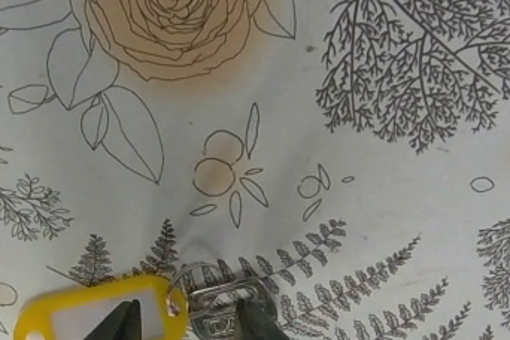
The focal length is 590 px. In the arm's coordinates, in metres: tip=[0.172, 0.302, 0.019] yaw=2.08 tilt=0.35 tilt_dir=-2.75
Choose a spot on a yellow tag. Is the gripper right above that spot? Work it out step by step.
Yellow tag: at (55, 322)
Where the gripper would land: (187, 284)
Offset right in the image: about -0.036 m
Offset up in the image: about -0.010 m
Image right, in the arm's axes = (cos(yaw), sin(yaw)) = (cos(2.08), sin(2.08)) = (-0.487, 0.873)
Image up, in the arm's axes = (-sin(yaw), cos(yaw)) = (-0.873, -0.487)
Move = offset right * image right + offset up * image up = -0.036 * (-0.487, 0.873) + (-0.010) * (-0.873, -0.487) = (0.026, -0.027) m
New position = tip + move = (0.172, 0.302) + (0.026, -0.027) = (0.198, 0.275) m
Distance to move = sqrt(0.026^2 + (-0.027)^2) = 0.037 m
Lined up (within 0.02 m)? 0.037 >= 0.02, so no
